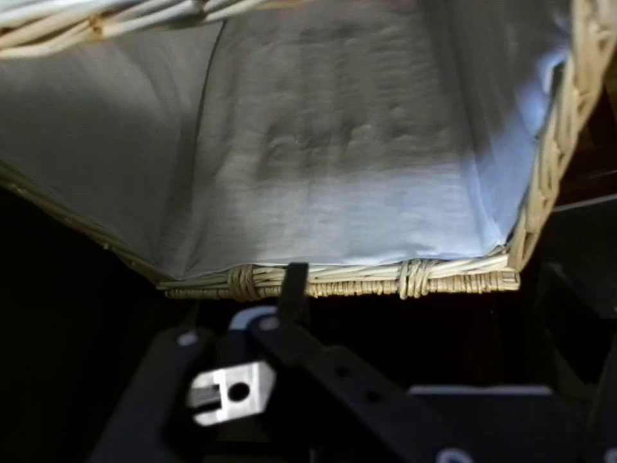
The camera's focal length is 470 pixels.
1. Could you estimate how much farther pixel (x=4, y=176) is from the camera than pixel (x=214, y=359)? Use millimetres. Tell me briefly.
The range offset of pixel (x=4, y=176) beyond pixel (x=214, y=359) is 216 mm.
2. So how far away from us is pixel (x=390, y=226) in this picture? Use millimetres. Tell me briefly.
Looking through the camera, pixel (x=390, y=226) is about 454 mm away.
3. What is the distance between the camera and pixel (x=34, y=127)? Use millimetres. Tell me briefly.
The scene depth at pixel (x=34, y=127) is 344 mm.
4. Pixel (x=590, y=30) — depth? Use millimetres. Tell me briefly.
The camera is separated from pixel (x=590, y=30) by 197 mm.
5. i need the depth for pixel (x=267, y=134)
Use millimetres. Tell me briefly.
The distance from the camera to pixel (x=267, y=134) is 524 mm.
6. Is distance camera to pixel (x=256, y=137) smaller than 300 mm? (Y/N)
N.
